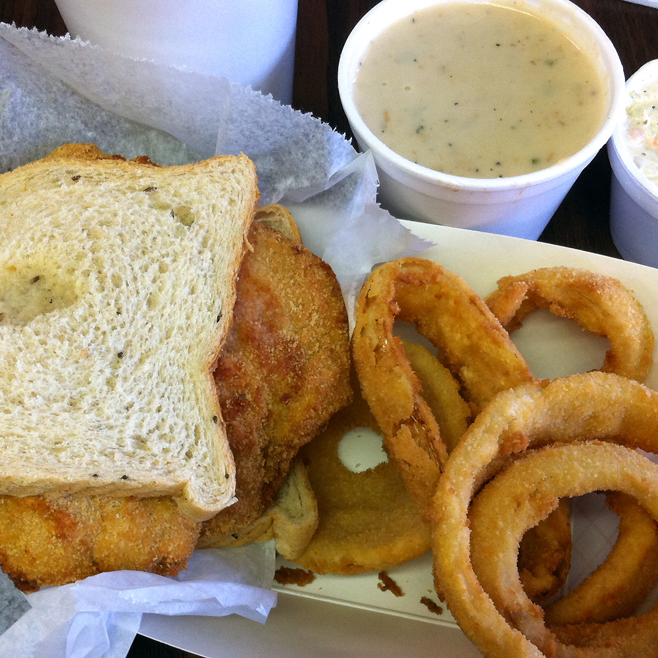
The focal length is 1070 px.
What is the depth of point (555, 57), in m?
0.417
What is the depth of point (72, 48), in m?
0.396
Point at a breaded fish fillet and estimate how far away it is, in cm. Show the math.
Location: (257, 418)
Endpoints: (23, 589), (342, 302)
Span in pixels = sqrt((342 - 23)**2 + (589 - 302)**2) = 429 px
Real span ~ 15.0 cm
Distance = focal length * real span / span in pixels = 1070 * 15.0 / 429 = 37.4 cm
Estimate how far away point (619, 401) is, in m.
0.368
